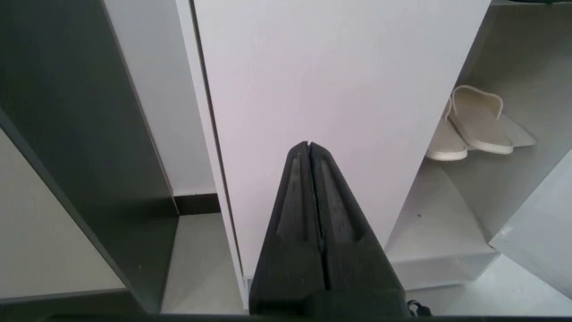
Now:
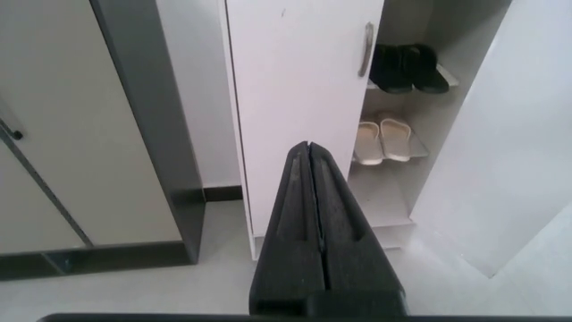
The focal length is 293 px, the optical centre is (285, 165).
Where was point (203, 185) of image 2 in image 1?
[173, 193]
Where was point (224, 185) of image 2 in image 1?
[203, 192]
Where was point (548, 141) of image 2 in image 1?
out of view
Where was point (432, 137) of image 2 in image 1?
[549, 113]
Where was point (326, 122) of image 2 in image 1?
[392, 72]
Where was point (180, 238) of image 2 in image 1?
[119, 283]
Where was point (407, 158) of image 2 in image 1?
[509, 149]
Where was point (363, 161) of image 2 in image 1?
[435, 155]
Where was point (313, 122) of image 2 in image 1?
[365, 71]
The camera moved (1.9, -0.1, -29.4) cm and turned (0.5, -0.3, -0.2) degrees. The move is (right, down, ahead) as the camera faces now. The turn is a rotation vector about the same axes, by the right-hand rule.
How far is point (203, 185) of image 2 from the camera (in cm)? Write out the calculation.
Same point in image 1: (173, 193)
Lens distortion: small
With the camera's turn undone = (173, 193) rotated by (-0.5, 0.3, 0.2) degrees = (175, 195)
Shift in x = 175 − 203 = -28 px
Pixels from centre = 175 − 285 = -110 px
Depth = (focal length × move right − pixels from centre × move ahead) / shift = (293 × 1.9 − (-110) × (-29.4)) / (-28) = (556.7 − 3234) / (-28) = -2677.3 / (-28) = 95.6 cm
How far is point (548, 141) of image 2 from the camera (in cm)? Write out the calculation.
Same point in image 1: out of view, so can't triangulate
Depth ≈ 48.9 cm
